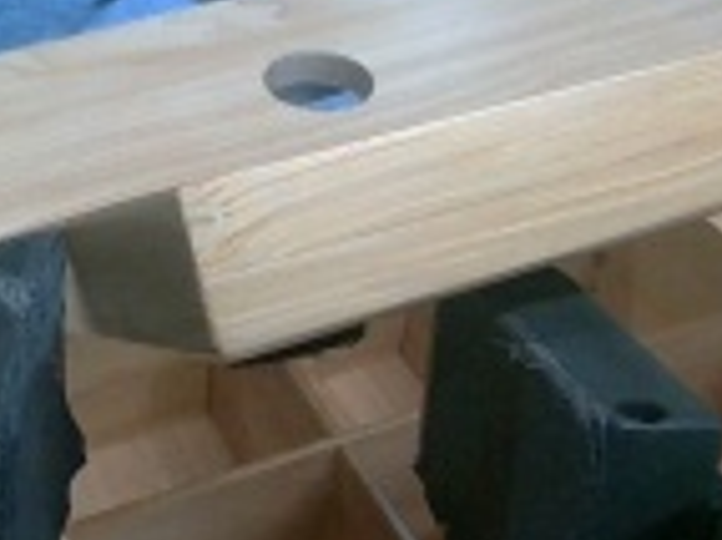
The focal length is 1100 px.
Now determine: the spot at pixel (552,451) or the spot at pixel (78,68), which is farther from the camera? the spot at pixel (78,68)
Measure the spot at pixel (108,138) to the spot at pixel (184,37), straight line. No need to be exact. 9 centimeters
In this picture, how far from the camera is the spot at pixel (684,426)? No need to be exact. 8 centimeters
Distance of the spot at pixel (108,138) from the lens? No need to be exact. 46 centimeters
Check which of the spot at pixel (184,37) and the spot at pixel (583,441) is farther from the camera. the spot at pixel (184,37)
What's the distance to the spot at pixel (507,466) from the camera position? No need to be exact. 9 centimeters
Let me check the distance from the spot at pixel (78,68) to the spot at pixel (507,466). No need to be exact. 44 centimeters
